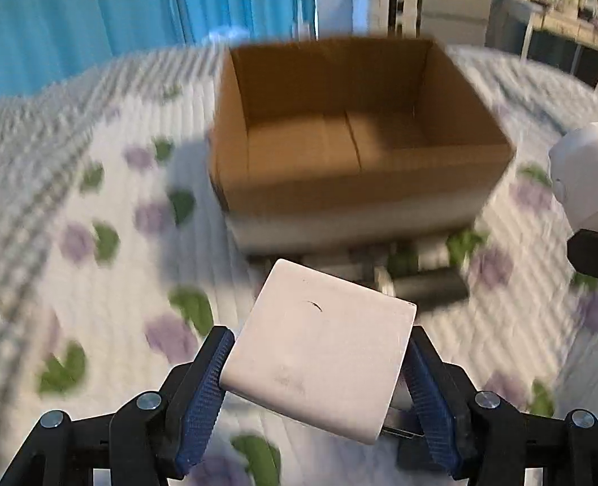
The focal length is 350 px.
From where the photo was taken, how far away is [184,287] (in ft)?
0.896

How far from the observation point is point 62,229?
24.7 cm

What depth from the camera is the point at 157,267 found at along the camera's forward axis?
0.276 m

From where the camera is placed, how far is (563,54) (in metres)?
1.600

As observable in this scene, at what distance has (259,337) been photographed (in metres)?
0.101

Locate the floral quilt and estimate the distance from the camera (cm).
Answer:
(47, 253), 21.8 cm

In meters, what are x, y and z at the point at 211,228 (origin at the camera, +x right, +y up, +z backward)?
(-0.080, 0.013, -0.310)

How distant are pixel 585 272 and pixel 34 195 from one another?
385 millimetres

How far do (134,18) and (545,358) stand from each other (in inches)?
78.58

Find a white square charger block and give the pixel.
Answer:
(321,355)

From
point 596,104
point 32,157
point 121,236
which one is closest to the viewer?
point 121,236

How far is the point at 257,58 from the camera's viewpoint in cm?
31.1

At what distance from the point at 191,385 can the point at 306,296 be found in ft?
0.148

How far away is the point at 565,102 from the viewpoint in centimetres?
39.9

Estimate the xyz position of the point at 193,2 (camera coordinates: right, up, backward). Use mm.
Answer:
(-687, 1504, -1734)

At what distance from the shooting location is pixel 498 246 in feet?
0.938

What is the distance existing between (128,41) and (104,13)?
10.38 inches

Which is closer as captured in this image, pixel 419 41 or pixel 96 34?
pixel 419 41

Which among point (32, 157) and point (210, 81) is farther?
point (210, 81)
